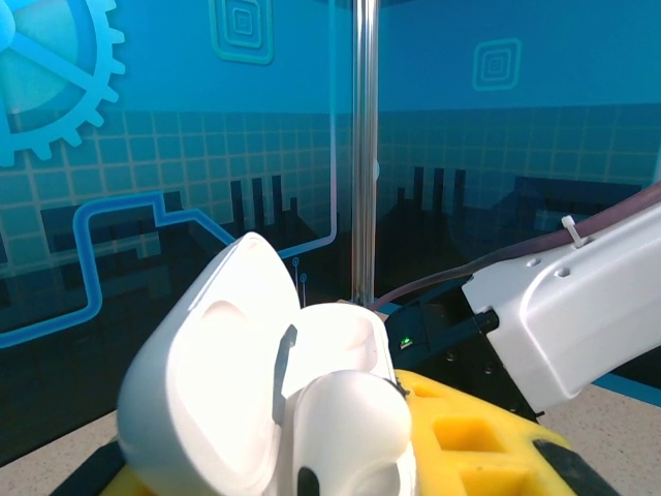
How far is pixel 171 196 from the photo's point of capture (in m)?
0.578

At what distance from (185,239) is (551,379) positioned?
54.1 cm

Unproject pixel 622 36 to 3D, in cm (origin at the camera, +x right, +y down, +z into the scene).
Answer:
(39.7, -28.7, 54.2)

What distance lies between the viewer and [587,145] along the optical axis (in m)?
0.598

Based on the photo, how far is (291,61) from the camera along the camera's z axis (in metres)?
0.696

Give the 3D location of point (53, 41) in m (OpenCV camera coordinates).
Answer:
(-0.310, -0.230, 0.445)

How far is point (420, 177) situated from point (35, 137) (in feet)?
2.029

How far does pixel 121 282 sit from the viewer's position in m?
0.544

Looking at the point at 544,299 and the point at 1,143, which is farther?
the point at 1,143

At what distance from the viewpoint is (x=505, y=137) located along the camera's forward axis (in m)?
0.673

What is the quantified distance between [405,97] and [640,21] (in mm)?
365

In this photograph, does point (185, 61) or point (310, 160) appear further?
point (310, 160)

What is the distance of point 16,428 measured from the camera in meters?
0.478

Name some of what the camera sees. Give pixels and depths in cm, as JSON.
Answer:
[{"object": "metal post", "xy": [364, 145], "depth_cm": 83.7}, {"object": "charging case", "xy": [279, 413], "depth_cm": 7.2}]

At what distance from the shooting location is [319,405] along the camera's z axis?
0.061 m

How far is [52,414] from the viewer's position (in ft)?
1.654

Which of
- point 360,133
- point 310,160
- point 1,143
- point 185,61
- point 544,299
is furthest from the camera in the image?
point 360,133

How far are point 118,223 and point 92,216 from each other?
0.107 feet
